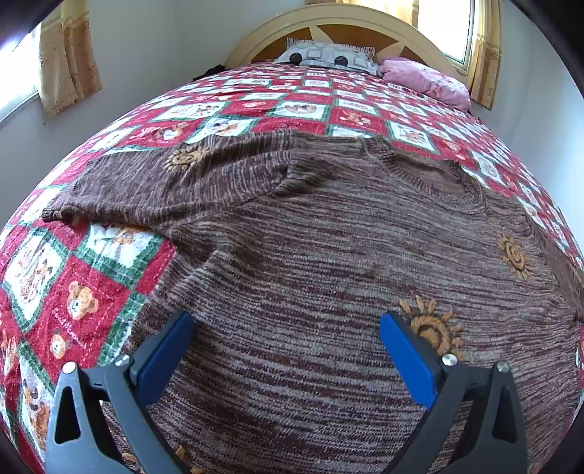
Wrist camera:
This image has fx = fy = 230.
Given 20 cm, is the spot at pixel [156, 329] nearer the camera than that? yes
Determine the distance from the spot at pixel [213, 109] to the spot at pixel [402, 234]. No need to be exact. 38 cm
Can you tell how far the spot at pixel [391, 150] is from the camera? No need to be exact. 22 cm
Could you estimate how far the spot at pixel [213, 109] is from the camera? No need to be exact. 34 cm
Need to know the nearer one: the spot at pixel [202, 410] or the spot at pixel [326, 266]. the spot at pixel [202, 410]
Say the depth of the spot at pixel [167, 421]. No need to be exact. 7 cm
